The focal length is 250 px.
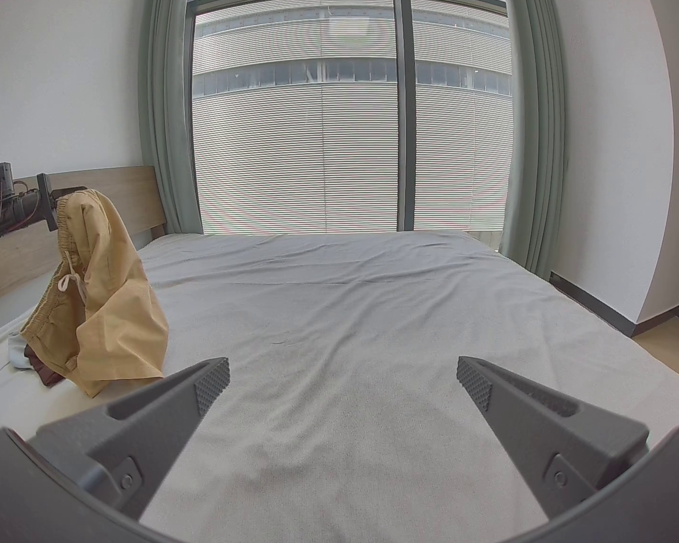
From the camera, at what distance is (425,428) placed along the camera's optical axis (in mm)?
344

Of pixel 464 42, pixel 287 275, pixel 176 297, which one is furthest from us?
pixel 464 42

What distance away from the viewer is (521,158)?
3.857 ft

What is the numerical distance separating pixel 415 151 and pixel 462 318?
3.521ft

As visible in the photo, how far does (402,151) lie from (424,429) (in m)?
1.422

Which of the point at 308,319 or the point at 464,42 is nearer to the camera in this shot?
the point at 308,319

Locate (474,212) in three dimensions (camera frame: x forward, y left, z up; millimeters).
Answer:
(1441, -878, 368)

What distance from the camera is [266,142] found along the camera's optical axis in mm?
1379

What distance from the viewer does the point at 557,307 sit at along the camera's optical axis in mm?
590

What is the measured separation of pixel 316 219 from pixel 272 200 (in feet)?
1.031

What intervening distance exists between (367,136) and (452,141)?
528 mm

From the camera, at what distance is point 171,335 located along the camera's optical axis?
56.8 centimetres

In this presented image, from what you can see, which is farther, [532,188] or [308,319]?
[532,188]

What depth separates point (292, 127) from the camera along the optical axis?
1.347 m

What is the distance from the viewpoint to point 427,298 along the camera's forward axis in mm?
720

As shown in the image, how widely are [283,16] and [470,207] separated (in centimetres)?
176.9

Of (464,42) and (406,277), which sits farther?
(464,42)

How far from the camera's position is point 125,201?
108.3cm

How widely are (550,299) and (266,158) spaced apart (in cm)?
160.5

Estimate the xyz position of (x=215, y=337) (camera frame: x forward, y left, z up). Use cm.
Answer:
(57.4, 30.8, -17.0)

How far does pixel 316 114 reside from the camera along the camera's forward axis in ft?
4.330

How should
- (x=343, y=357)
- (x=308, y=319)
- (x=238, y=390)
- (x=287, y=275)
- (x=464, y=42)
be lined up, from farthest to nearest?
(x=464, y=42) > (x=287, y=275) > (x=308, y=319) > (x=343, y=357) > (x=238, y=390)

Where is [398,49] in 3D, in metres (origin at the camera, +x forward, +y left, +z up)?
(1.106, -0.366, 1.337)
